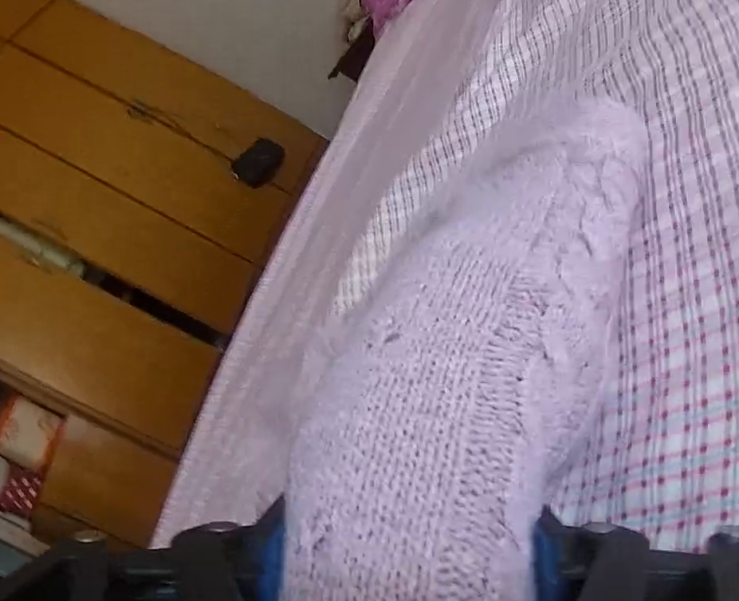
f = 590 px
Along the camera's viewing axis, the surface at <291, 171> is two hundred sixty-two centimetres out.
Along the camera's viewing axis, the surface at <536, 442> is eleven centimetres out.
Along the camera's viewing axis, the surface at <275, 322> is seventy centimetres out.
